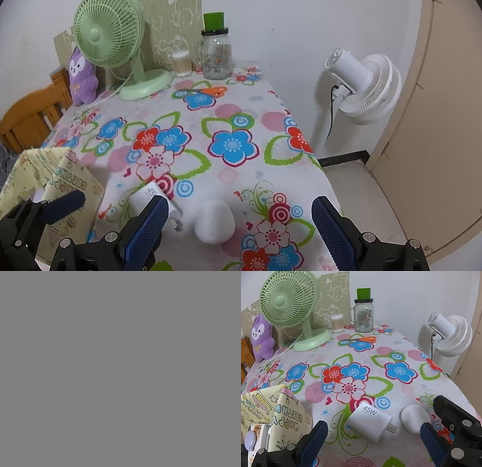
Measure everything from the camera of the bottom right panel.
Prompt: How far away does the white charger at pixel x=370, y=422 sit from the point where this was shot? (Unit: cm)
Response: Approx. 16.4 cm.

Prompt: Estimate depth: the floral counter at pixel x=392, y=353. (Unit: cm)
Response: Approx. 35.1 cm.

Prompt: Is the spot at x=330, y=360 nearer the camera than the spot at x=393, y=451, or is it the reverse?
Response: The spot at x=393, y=451.

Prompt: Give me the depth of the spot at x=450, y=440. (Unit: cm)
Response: Approx. 14.0 cm.

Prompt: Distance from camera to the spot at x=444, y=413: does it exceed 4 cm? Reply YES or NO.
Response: YES.

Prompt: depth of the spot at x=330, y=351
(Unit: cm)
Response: Approx. 38.4 cm.

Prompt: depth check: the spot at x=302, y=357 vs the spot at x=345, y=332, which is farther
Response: The spot at x=345, y=332.

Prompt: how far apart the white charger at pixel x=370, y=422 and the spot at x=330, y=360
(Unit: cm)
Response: Approx. 23.2 cm.

